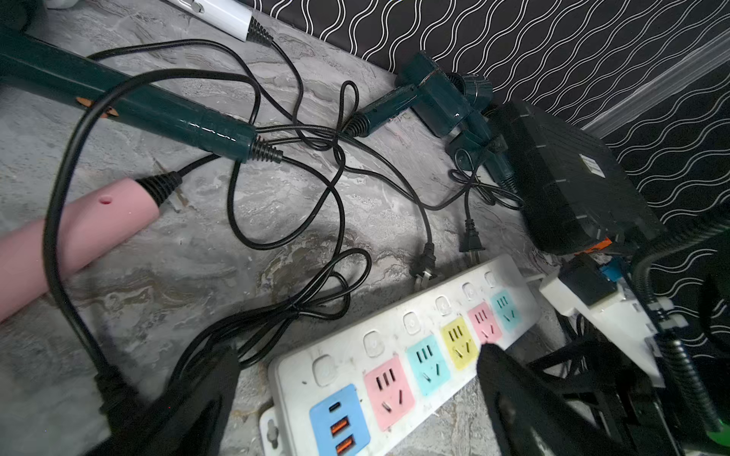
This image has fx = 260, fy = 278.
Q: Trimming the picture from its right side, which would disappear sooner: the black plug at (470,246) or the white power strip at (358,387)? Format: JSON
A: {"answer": "the black plug"}
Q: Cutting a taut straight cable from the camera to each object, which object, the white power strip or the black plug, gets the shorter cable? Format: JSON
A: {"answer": "the white power strip"}
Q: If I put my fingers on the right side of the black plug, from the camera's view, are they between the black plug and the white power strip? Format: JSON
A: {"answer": "no"}
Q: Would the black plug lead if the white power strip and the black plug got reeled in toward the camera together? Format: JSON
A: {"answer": "no"}
